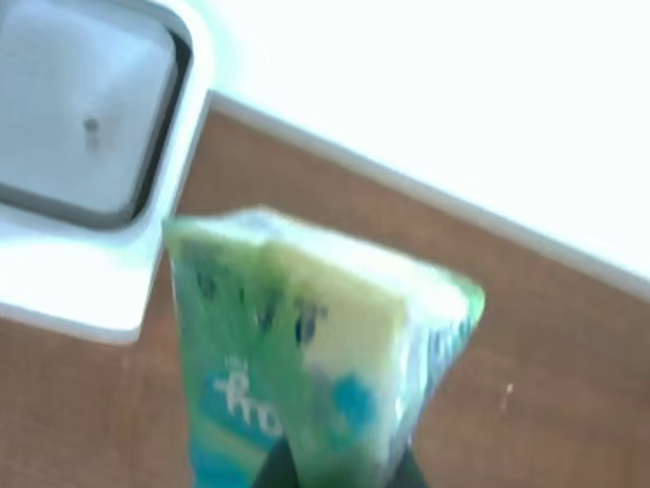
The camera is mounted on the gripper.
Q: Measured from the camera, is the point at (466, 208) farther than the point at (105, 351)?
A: Yes.
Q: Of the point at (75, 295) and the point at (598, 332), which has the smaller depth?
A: point at (75, 295)
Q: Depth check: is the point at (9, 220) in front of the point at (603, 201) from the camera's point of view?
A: Yes.
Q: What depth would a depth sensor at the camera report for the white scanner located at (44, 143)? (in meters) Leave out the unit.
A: 0.20
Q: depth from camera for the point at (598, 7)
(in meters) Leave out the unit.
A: 0.19
